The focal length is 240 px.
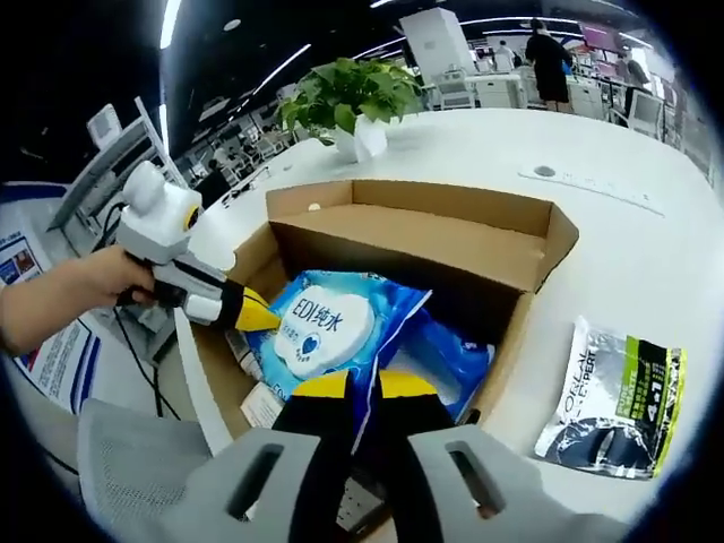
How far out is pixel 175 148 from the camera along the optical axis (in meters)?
4.281

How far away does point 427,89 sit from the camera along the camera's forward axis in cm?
268.2

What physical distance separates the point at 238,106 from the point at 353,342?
7.061m

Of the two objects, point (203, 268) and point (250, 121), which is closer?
point (203, 268)

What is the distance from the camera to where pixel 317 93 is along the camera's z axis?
404 millimetres

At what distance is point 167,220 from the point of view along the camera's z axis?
14.4cm

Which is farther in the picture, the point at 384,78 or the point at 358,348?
the point at 384,78

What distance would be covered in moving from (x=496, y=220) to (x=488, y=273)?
0.149 meters

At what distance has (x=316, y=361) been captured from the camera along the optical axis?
140 mm

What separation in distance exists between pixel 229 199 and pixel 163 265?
3.647ft

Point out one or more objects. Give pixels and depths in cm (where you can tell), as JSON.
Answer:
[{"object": "white table", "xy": [611, 238]}, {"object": "potted plant", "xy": [353, 102], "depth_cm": 46.1}]

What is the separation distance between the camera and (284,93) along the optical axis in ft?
16.286

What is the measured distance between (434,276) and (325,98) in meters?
0.515

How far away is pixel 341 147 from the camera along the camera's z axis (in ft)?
1.988

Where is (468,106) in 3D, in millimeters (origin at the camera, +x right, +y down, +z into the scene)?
(1330, -2011, 2267)

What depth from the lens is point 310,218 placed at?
0.897ft

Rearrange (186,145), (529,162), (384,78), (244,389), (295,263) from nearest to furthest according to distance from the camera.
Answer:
(244,389) < (295,263) < (529,162) < (384,78) < (186,145)

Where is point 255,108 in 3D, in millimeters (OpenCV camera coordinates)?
(-2883, -4285, 4871)
